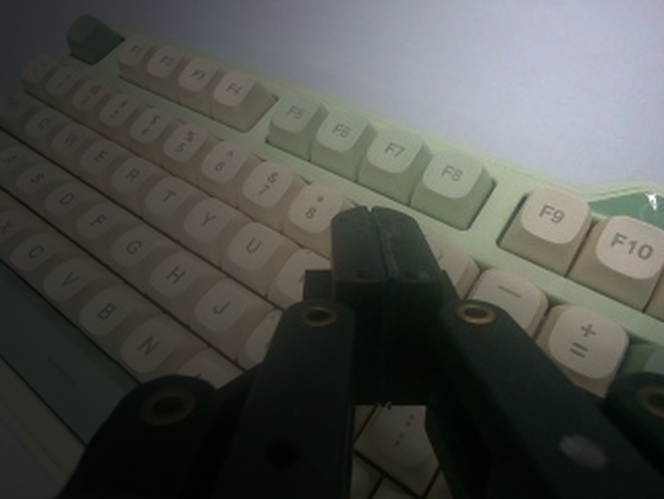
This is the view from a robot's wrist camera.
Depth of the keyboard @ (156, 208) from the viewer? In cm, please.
14.3 centimeters
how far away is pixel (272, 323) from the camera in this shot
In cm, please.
11.7 centimeters
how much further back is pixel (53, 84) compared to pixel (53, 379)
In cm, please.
6.7 centimeters
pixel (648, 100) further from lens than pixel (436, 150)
yep
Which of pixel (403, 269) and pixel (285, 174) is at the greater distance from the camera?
pixel (285, 174)
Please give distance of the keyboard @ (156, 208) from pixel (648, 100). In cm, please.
19.6 centimeters
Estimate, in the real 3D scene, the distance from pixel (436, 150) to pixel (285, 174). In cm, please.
4.6 centimeters
